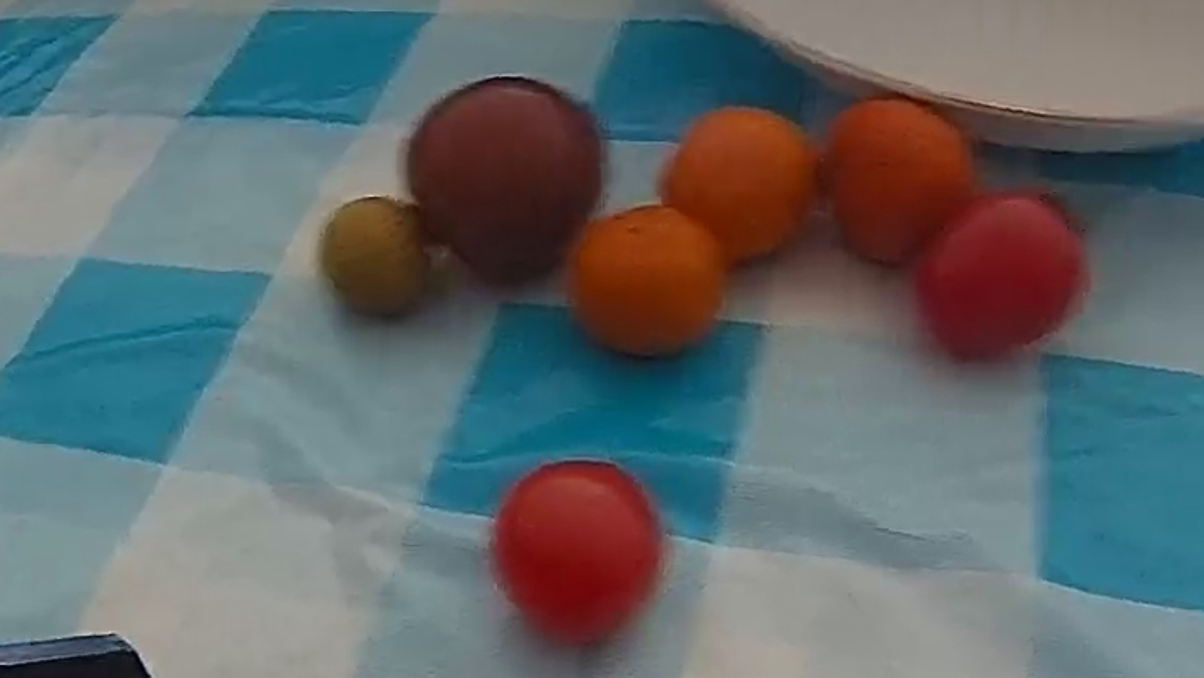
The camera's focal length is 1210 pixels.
Question: With the red tomato at <576, 550> as the fixed target, is the dark round fruit at <506, 179> moved down or up in the image?
Answer: down

Question: If the gripper fingers can only open to 1 centimetre, is the small olive fruit at <376, 252> too wide to fit between them? Answer yes or no.
Answer: yes

Question: For the red tomato at <576, 550> to end up at the small olive fruit at <376, 252>, does it shift right or left?
Answer: left

Question: Looking through the camera, how would the dark round fruit at <506, 179> have to move, left/right, up/down and forward/back, to end up at the small olive fruit at <376, 252>? I need it in centimeters.
Answer: left: 2.6; down: 1.3; forward: 0.7

